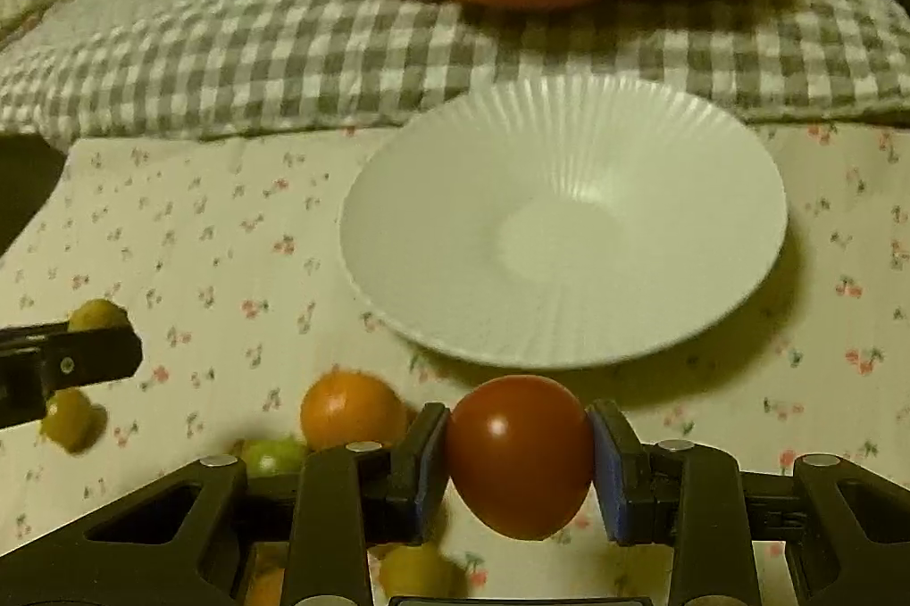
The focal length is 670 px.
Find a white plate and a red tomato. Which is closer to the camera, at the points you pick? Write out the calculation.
White plate: pixel (563, 222), depth ≈ 34.6 cm
Red tomato: pixel (519, 435), depth ≈ 12.1 cm
Comparison: 12.1 < 34.6
Closer to the camera: red tomato
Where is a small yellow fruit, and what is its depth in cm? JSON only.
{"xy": [424, 572], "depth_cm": 20.4}
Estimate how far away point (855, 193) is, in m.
0.340
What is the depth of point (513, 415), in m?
0.123
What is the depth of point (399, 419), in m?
0.250
